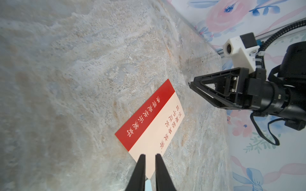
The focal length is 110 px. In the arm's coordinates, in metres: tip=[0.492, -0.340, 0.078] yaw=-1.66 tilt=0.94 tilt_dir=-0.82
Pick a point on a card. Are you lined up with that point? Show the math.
Card: pixel (153, 119)
Spot straight below the gripper: (119, 145)
Gap right in the image ≈ 0.062 m
Gap up in the image ≈ 0.030 m
Image right, in the arm's axes = (cos(yaw), sin(yaw)) = (cos(-1.66), sin(-1.66)) = (-0.089, -0.996)
Image up, in the arm's axes = (-sin(yaw), cos(yaw)) = (0.996, -0.089)
Move = gap right · image right + gap up · image up = 0.062 · (-0.089, -0.996) + 0.030 · (0.996, -0.089) = (0.024, -0.064) m
New position = tip + move = (0.492, -0.340) + (0.024, -0.064) = (0.516, -0.404) m
Distance to move = √(0.024² + (-0.064)²) = 0.068 m
Lined up (within 0.02 m)? 0.068 ≥ 0.02, so no
